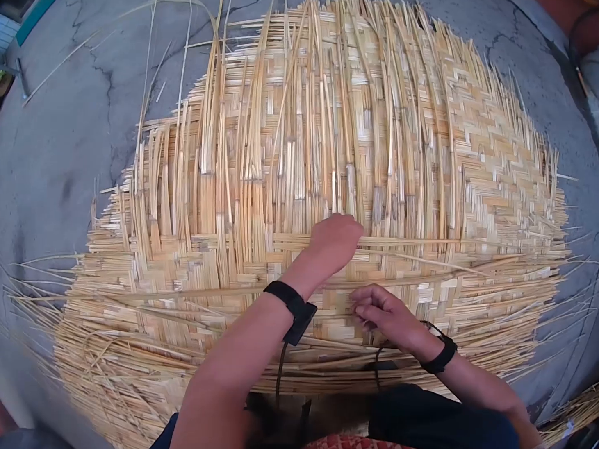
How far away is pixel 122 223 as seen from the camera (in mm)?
462

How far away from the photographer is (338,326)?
493mm

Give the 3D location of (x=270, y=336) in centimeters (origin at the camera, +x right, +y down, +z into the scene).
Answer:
(-3.5, 13.3, 27.7)

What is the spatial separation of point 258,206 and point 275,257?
0.102m

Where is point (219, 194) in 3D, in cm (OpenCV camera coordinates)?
(-15.4, -6.0, 47.0)

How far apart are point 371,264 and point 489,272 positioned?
0.329 m

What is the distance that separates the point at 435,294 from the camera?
1.591 feet

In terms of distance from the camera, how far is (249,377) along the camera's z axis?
0.249 metres

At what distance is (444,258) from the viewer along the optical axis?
475 millimetres

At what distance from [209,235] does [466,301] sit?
1.950 ft

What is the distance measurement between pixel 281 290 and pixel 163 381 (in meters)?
0.488

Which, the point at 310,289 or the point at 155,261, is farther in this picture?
the point at 155,261

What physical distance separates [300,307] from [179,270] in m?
0.298

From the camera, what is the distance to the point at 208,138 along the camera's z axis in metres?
0.465

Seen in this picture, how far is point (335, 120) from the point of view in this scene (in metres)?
0.475

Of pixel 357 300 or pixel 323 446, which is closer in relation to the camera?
pixel 323 446

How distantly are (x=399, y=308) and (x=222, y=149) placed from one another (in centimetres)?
42.2

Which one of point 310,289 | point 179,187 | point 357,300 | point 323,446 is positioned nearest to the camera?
point 323,446

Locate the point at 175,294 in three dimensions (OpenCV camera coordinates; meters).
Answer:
(-0.265, 0.144, 0.473)

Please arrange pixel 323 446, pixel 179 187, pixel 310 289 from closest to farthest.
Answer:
1. pixel 323 446
2. pixel 310 289
3. pixel 179 187

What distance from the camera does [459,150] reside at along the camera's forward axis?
0.479m

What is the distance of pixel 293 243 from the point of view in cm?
47.7
